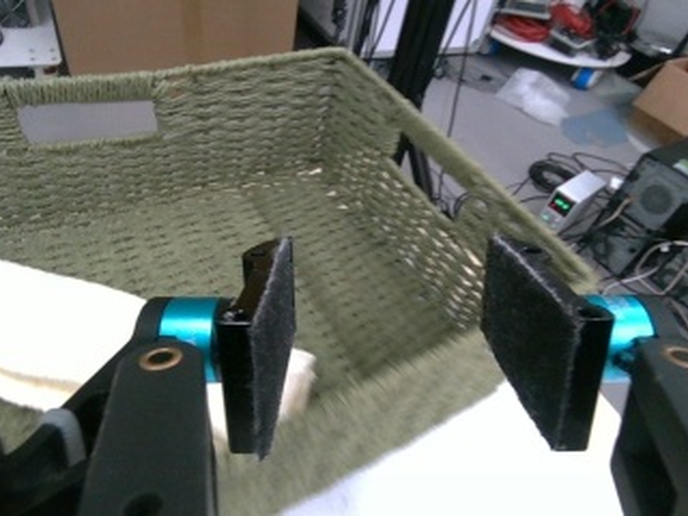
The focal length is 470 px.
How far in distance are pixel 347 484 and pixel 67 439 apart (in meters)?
0.23

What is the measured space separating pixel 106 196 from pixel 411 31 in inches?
38.68

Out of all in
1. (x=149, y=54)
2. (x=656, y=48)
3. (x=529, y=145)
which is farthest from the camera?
(x=656, y=48)

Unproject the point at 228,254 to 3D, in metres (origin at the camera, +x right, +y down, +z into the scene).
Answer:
(-0.085, -0.002, 0.347)

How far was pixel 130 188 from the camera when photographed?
0.35 m

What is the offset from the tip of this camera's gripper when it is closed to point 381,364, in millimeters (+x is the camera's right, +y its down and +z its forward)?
(16, 63, 194)

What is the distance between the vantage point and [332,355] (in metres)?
0.30

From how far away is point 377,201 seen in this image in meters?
0.38

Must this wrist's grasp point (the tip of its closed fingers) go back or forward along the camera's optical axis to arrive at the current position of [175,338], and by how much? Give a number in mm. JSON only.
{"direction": "back", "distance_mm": 38}

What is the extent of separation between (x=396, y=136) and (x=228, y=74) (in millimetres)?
126

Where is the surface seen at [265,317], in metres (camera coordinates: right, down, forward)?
(-0.013, 0.010, 0.079)

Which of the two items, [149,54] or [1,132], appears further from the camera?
[149,54]

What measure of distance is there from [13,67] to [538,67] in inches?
93.00

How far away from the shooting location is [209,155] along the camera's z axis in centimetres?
37.0

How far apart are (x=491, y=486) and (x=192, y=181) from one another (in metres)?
0.31

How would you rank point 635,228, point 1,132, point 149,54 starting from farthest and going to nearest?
1. point 149,54
2. point 635,228
3. point 1,132

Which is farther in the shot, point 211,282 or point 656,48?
point 656,48

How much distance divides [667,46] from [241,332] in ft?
10.46

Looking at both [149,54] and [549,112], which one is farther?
[549,112]

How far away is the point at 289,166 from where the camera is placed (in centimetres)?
42.5

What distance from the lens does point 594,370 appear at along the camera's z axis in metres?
0.07

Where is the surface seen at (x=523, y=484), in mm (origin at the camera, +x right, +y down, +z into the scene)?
(107, 135, 277)

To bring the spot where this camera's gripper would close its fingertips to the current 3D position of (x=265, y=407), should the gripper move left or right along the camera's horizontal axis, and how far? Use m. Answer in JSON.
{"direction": "left", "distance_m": 0.022}

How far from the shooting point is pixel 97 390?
0.07 meters

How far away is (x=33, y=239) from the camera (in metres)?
0.33

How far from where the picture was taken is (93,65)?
1.52m

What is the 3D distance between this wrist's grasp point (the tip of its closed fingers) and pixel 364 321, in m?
0.22
